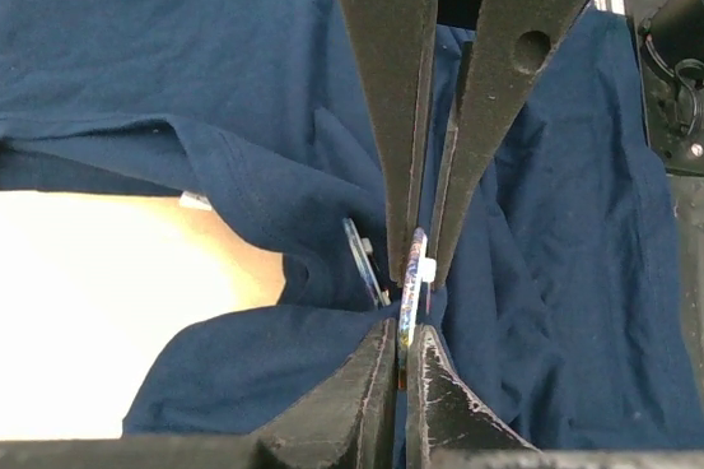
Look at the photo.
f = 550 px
<question>Find the distance between the garment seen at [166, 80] and the camera.</question>
<answer>0.297 m.</answer>
<question>Is the garment on the gripper's right or left side?</question>
<answer>Left.</answer>
